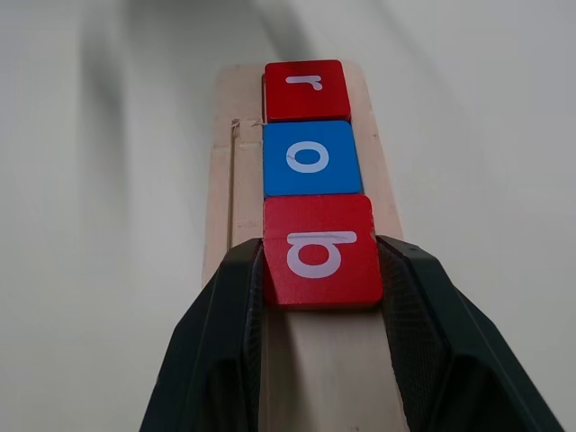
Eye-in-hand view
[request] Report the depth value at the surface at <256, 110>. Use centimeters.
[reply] 13 cm
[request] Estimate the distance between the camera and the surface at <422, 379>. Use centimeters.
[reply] 7 cm
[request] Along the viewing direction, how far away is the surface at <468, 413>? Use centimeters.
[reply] 6 cm
